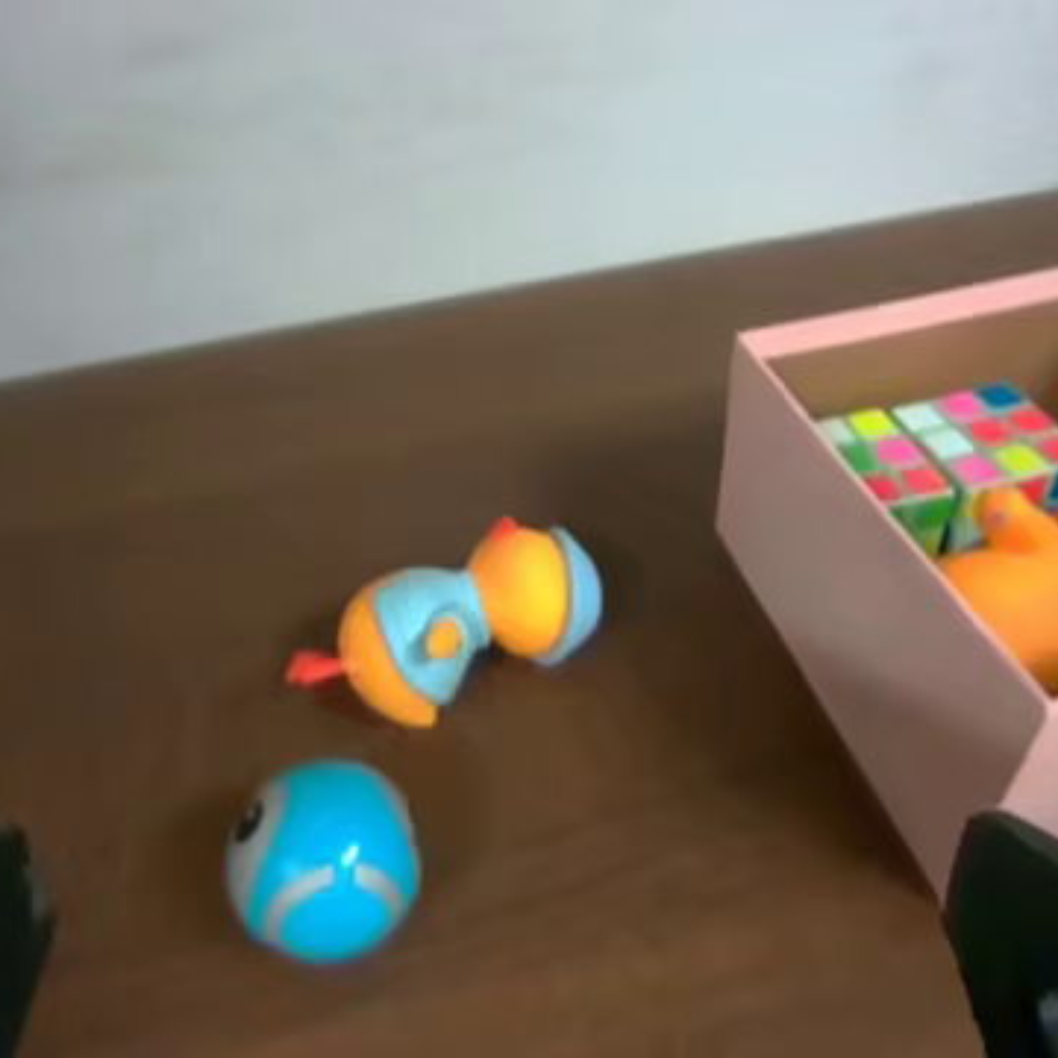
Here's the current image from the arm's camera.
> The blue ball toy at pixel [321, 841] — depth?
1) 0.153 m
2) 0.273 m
2
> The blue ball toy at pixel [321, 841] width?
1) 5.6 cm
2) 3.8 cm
1
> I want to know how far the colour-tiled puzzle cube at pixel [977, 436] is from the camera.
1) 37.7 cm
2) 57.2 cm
1
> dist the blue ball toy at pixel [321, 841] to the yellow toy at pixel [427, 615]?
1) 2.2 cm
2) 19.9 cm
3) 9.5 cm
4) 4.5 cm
3
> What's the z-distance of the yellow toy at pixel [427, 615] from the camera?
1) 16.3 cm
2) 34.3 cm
2
